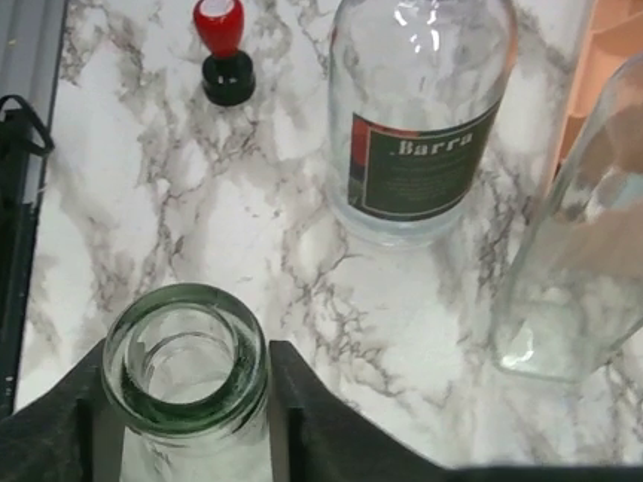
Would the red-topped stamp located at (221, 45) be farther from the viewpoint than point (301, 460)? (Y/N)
Y

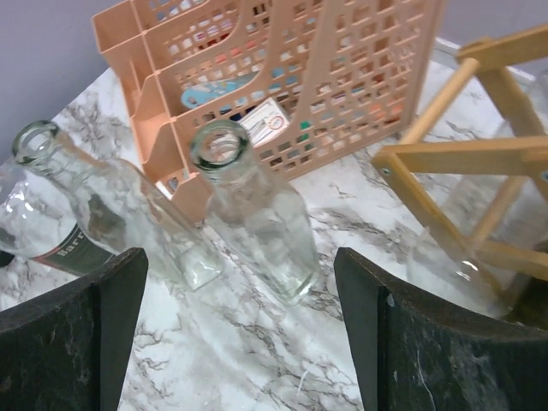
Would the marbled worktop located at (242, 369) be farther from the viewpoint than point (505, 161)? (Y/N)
Y

